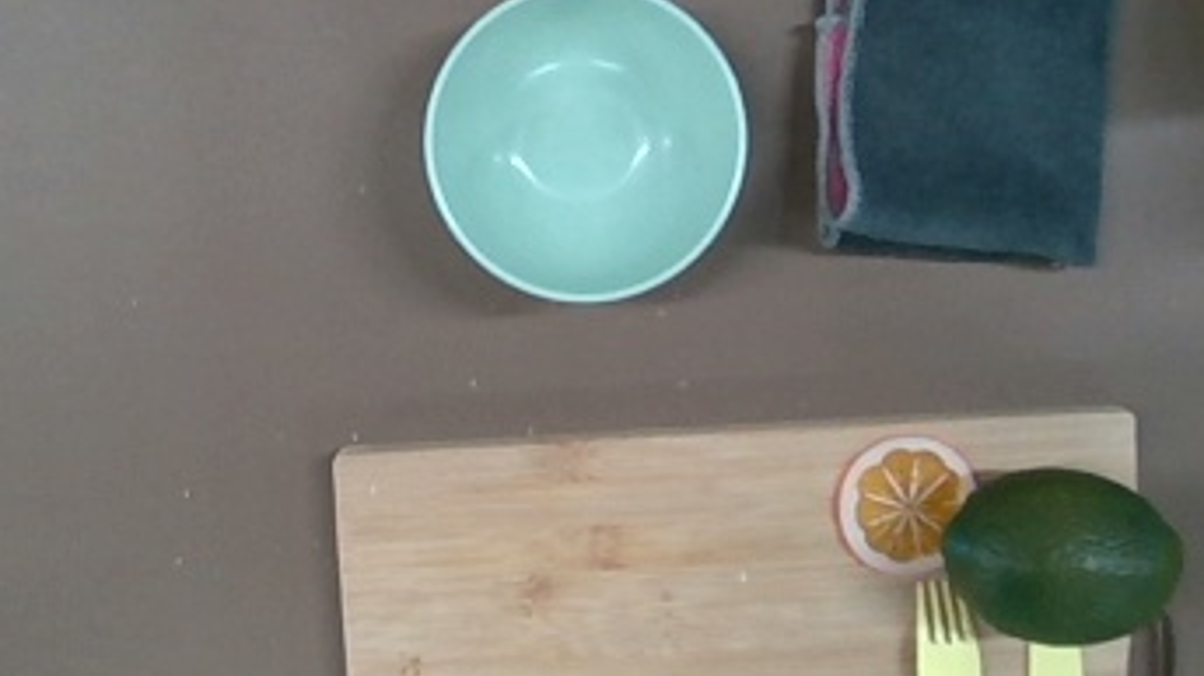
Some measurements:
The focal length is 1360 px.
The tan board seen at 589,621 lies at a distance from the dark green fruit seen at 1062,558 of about 7.3in.
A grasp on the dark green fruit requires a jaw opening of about 3.3in.
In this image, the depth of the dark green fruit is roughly 19.4in.
